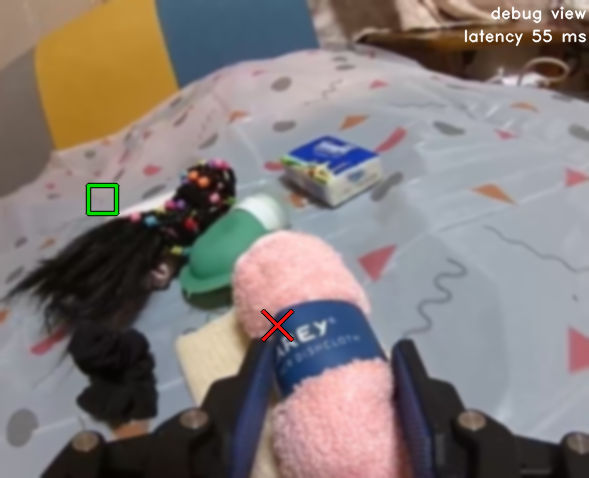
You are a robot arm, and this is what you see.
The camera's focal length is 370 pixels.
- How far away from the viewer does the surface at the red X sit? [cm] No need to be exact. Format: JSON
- {"value_cm": 13}
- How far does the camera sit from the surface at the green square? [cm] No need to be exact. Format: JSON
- {"value_cm": 57}
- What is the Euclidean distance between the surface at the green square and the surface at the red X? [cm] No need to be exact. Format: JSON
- {"value_cm": 55}
